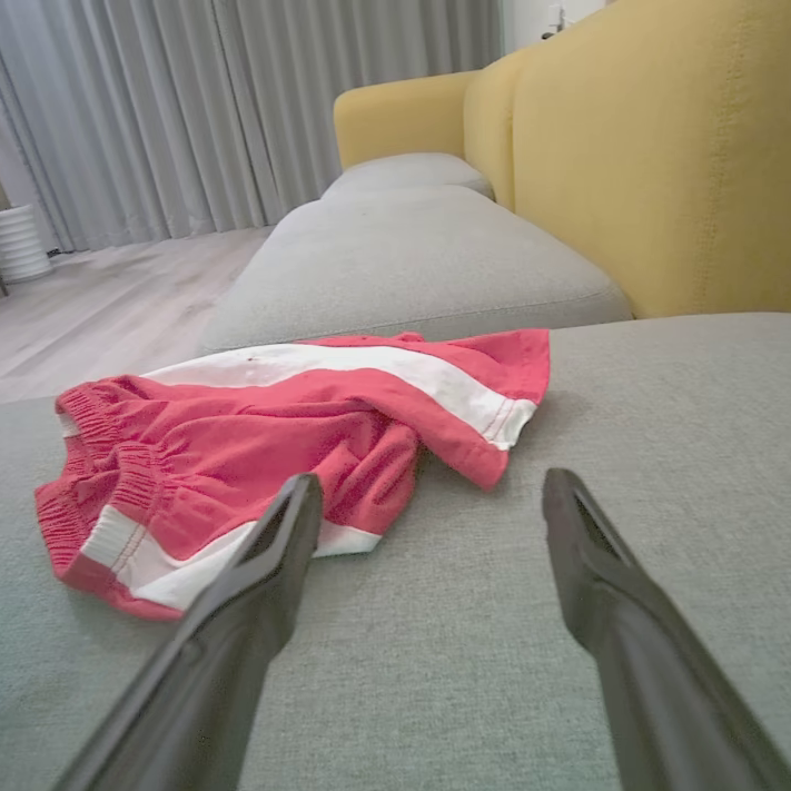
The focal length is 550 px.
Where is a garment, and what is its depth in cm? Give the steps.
Location: (188, 437)
Edges: (39, 521), (535, 408)
Apparent size = √((535 - 39)² + (521 - 408)²) = 509 px
Actual size ≈ 25.6 cm
Depth = focal length × actual size / apparent size = 550 × 25.6 / 509 = 27.7 cm
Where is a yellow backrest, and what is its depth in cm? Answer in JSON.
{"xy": [752, 131], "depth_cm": 51.7}
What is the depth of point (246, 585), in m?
0.081
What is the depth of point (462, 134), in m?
2.554
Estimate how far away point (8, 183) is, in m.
3.146
